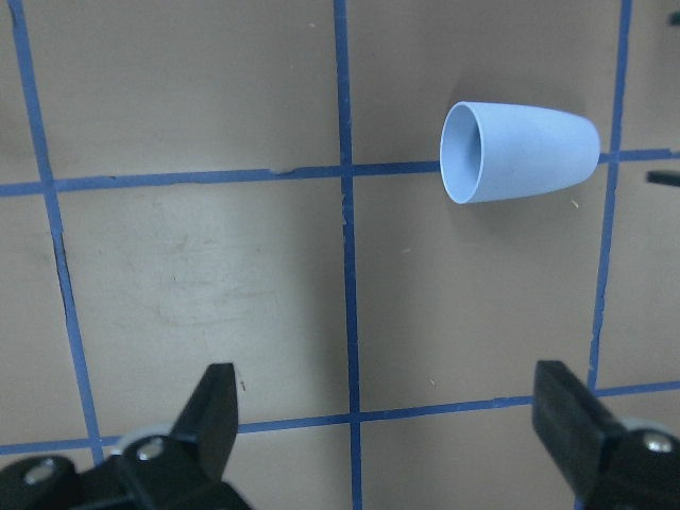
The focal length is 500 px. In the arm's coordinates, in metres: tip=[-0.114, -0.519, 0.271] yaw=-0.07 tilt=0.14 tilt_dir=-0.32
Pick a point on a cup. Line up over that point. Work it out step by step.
Cup: at (502, 151)
Going straight down, the gripper lands at: (327, 223)
Error right in the picture ≈ 0.118 m
Error up in the picture ≈ 0.060 m
Picture right, in the arm's axes = (cos(yaw), sin(yaw)) = (cos(-0.07), sin(-0.07)) = (0.998, -0.070)
Picture up, in the arm's axes = (-sin(yaw), cos(yaw)) = (0.070, 0.998)
Move = error right * picture right + error up * picture up = 0.118 * (0.998, -0.070) + 0.060 * (0.070, 0.998) = (0.122, 0.052) m
Target = tip + move = (-0.114, -0.519) + (0.122, 0.052) = (0.008, -0.467) m
Length of the move = sqrt(0.122^2 + 0.052^2) = 0.133 m
Lined up before moving (within 0.02 m)? 0.133 >= 0.02, so no
